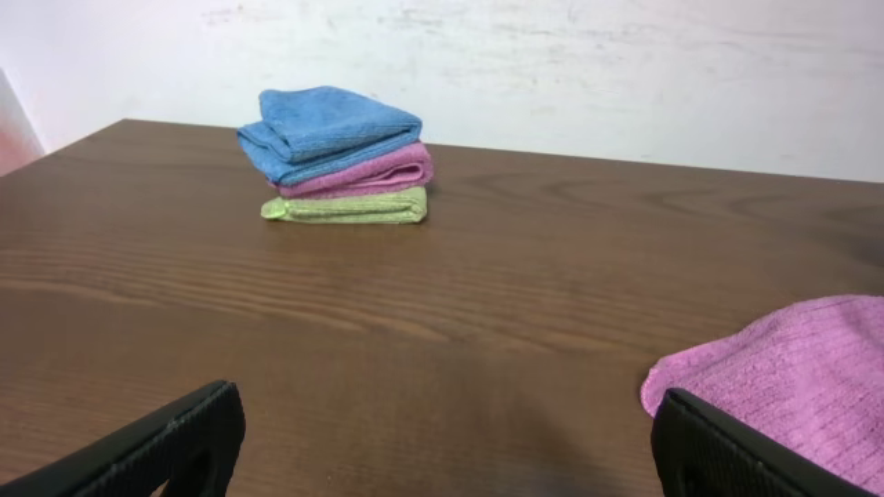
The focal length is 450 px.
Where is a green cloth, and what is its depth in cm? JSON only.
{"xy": [397, 207], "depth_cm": 43.2}
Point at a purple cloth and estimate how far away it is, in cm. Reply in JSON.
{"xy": [397, 171], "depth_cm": 45.1}
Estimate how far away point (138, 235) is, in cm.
40.9
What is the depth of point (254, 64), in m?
0.62
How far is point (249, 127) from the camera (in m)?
0.42
